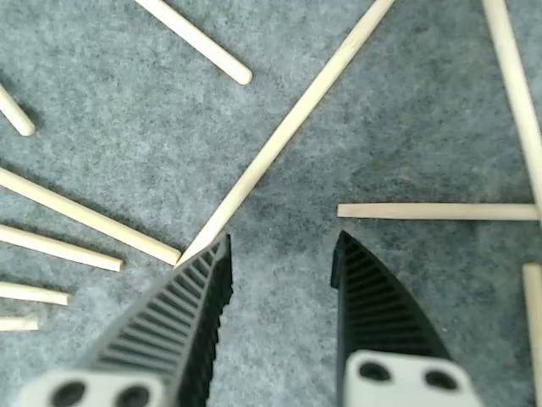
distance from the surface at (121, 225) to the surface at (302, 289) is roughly 72 mm
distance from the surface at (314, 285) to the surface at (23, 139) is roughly 122 mm
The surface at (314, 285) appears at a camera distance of 143 mm.
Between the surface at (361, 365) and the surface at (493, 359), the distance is 98 mm.
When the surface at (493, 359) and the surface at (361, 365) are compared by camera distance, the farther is the surface at (493, 359).
